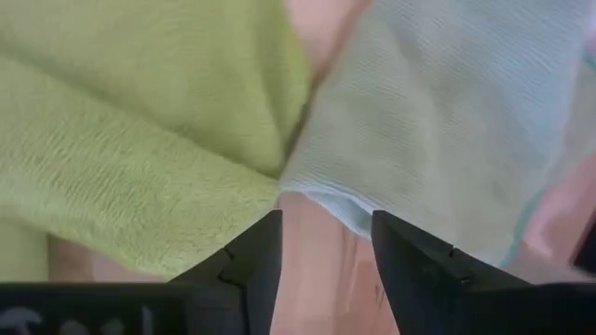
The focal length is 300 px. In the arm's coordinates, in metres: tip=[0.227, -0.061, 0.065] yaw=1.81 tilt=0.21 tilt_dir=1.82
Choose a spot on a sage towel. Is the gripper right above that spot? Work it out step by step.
Sage towel: pixel (447, 121)
Going straight down, the gripper lands at: (291, 156)
Error right in the image ≈ 0.107 m
Error up in the image ≈ 0.015 m
Image right, in the arm's axes = (cos(yaw), sin(yaw)) = (cos(1.81), sin(1.81)) = (-0.237, 0.972)
Image up, in the arm's axes = (-sin(yaw), cos(yaw)) = (-0.972, -0.237)
Move = error right × image right + error up × image up = 0.107 × (-0.237, 0.972) + 0.015 × (-0.972, -0.237) = (-0.040, 0.100) m
Goal = tip + move = (0.227, -0.061) + (-0.040, 0.100) = (0.187, 0.039) m
Length of the move = √((-0.040)² + 0.100²) = 0.108 m
Lined up (within 0.02 m)? 0.108 ≥ 0.02, so no
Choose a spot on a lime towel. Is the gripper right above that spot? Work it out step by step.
Lime towel: pixel (140, 140)
Going straight down, the gripper lands at: (291, 156)
Error right in the image ≈ -0.078 m
Error up in the image ≈ 0.016 m
Image right, in the arm's axes = (cos(yaw), sin(yaw)) = (cos(1.81), sin(1.81)) = (-0.237, 0.972)
Image up, in the arm's axes = (-sin(yaw), cos(yaw)) = (-0.972, -0.237)
Move = error right × image right + error up × image up = -0.078 × (-0.237, 0.972) + 0.016 × (-0.972, -0.237) = (0.003, -0.080) m
Goal = tip + move = (0.227, -0.061) + (0.003, -0.080) = (0.230, -0.141) m
Length of the move = √(0.003² + (-0.080)²) = 0.080 m
Lined up (within 0.02 m)? 0.080 ≥ 0.02, so no
